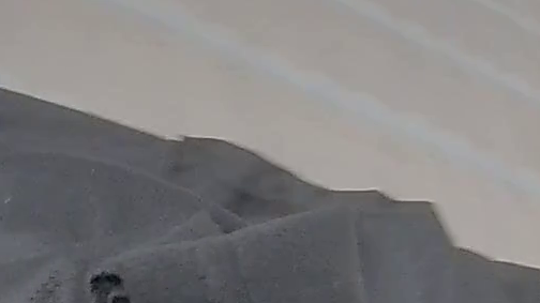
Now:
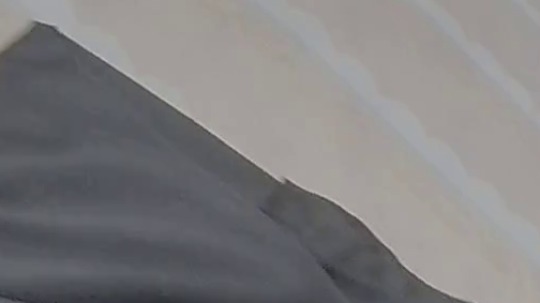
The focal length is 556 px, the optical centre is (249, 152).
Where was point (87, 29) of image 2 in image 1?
out of view
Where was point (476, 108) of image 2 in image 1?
[336, 34]
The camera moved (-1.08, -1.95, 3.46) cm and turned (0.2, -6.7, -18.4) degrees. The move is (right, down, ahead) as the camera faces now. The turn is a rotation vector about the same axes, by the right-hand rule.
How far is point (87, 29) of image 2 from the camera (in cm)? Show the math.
Match in image 1: out of view, so can't triangulate
Depth by eye: about 20.3 cm
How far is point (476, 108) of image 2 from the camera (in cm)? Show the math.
Match in image 1: (336, 34)
Lens distortion: too large to triangulate
Depth by eye: about 27.3 cm
